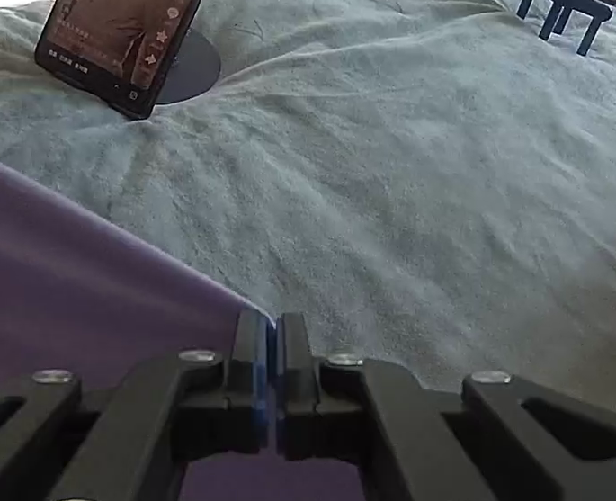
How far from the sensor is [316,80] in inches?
15.76

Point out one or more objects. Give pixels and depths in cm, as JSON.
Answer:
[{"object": "bed", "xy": [398, 146], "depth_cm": 37.1}]

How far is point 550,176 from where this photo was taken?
0.40 metres

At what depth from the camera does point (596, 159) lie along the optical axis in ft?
1.41

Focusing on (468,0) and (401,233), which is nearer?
(401,233)

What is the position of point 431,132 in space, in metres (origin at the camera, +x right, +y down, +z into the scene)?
(0.074, -0.069, 0.390)

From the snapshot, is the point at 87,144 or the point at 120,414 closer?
the point at 120,414

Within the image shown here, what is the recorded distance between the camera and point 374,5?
51.3cm

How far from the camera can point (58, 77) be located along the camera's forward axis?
0.35 meters

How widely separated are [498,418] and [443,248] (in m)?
0.25

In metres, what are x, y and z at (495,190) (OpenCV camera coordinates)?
(0.107, -0.033, 0.371)

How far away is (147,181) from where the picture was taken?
303 millimetres

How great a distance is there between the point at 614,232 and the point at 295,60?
8.91 inches

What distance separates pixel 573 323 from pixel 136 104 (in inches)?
10.13

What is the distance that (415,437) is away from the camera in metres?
0.08

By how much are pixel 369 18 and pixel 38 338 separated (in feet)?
1.29

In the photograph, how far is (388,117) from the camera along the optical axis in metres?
0.39

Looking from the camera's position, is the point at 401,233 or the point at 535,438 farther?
the point at 401,233
